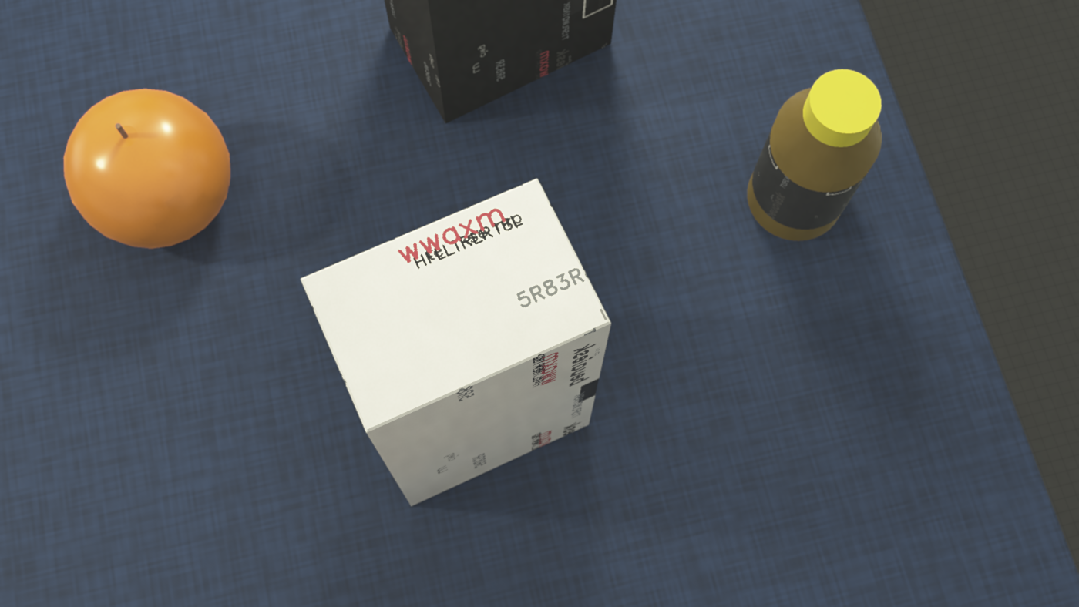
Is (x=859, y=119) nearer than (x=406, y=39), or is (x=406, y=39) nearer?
(x=859, y=119)

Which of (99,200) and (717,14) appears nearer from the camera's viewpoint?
(99,200)

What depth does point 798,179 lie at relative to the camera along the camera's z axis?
1.722 ft

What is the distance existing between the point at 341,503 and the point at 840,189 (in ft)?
0.873

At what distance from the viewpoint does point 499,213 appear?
0.415 meters

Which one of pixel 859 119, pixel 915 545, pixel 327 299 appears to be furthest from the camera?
pixel 915 545

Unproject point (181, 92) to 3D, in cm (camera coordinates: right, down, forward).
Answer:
(-18.4, -10.9, 60.7)

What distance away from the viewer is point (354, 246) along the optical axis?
581 mm

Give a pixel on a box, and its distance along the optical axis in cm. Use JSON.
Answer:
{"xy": [465, 340], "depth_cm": 40.0}

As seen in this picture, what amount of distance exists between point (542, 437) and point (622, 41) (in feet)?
0.721

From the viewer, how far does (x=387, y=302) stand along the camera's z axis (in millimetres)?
404

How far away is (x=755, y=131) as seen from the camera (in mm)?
603

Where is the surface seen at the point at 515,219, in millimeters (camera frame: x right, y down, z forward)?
(-9, -29, 414)

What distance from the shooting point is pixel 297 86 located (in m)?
0.609

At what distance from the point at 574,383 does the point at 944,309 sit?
0.216 metres

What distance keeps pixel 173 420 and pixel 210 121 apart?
141mm

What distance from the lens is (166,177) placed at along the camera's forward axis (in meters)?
0.525

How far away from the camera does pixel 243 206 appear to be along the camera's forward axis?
1.927ft
